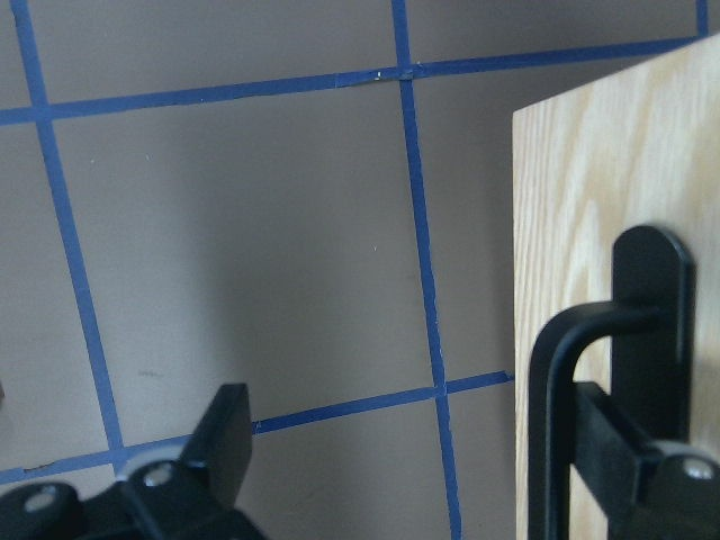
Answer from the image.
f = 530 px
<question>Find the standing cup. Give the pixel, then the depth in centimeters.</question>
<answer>standing cup not visible</answer>
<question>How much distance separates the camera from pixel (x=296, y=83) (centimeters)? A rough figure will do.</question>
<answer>36</answer>
